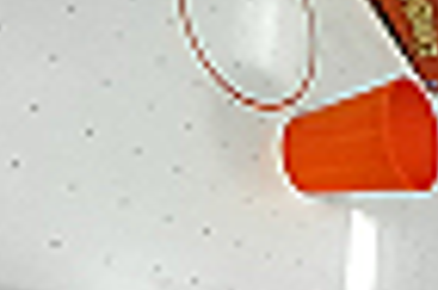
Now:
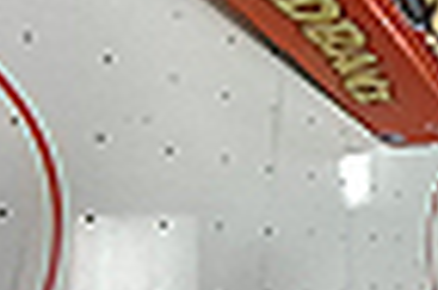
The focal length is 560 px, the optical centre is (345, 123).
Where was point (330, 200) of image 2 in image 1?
hidden
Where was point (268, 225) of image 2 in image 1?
hidden
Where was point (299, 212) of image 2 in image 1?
hidden
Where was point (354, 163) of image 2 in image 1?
hidden
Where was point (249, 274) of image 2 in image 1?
hidden
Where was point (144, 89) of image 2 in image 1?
[338, 15]
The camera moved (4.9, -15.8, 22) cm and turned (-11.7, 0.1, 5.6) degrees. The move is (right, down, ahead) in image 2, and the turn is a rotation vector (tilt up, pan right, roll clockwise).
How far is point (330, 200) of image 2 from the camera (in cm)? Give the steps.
Same point in image 1: hidden, so can't triangulate
Depth by eye ≈ 26.0 cm
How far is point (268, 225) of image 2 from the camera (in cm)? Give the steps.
Same point in image 1: hidden, so can't triangulate
Depth by eye ≈ 22.6 cm
